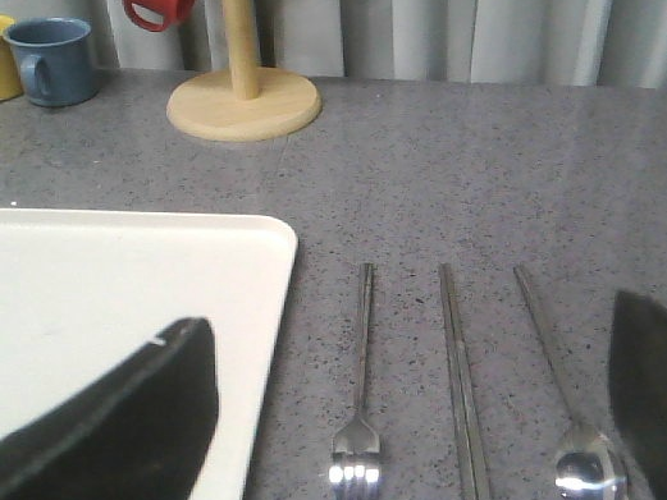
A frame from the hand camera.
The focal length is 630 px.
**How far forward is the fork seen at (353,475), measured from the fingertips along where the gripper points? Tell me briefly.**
0.145 meters in the pointing direction.

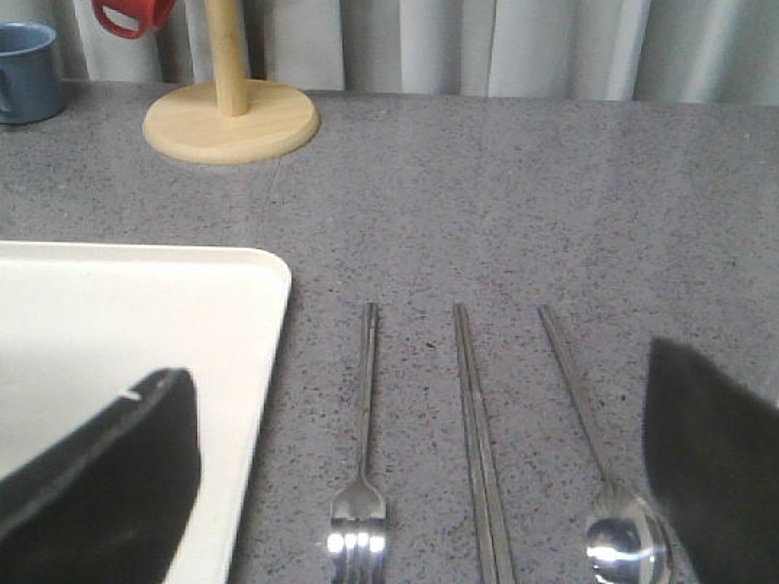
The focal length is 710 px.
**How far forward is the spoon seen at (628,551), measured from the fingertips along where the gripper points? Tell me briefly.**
0.149 meters in the pointing direction.

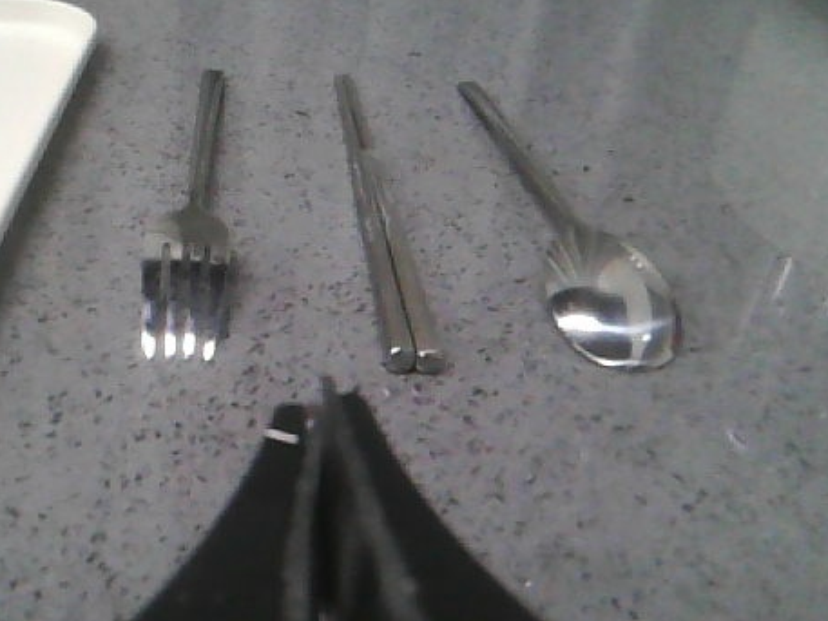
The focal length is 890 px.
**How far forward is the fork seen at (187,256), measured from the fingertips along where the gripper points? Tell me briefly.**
0.127 meters in the pointing direction.

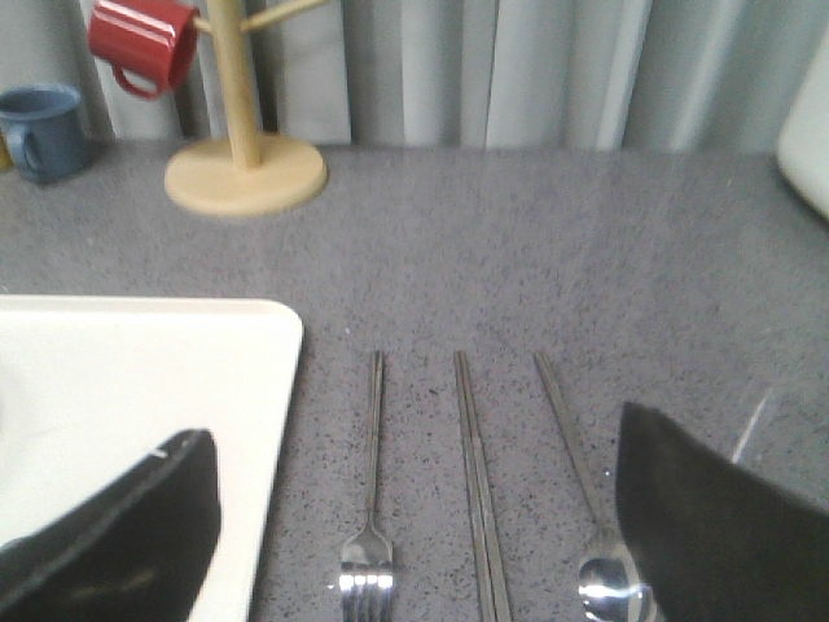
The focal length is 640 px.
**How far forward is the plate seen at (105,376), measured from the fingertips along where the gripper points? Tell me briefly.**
0.263 meters in the pointing direction.

